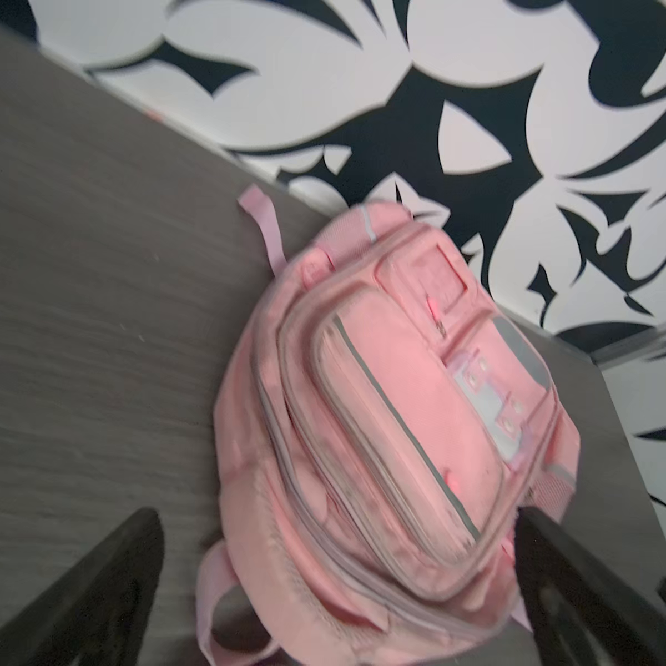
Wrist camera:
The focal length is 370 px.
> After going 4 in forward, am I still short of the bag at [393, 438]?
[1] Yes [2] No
1
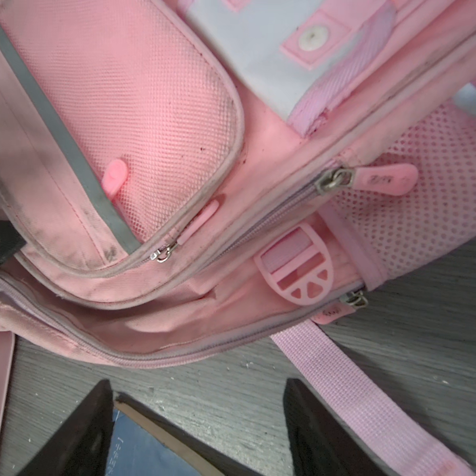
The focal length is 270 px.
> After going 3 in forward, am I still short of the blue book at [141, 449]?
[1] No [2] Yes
1
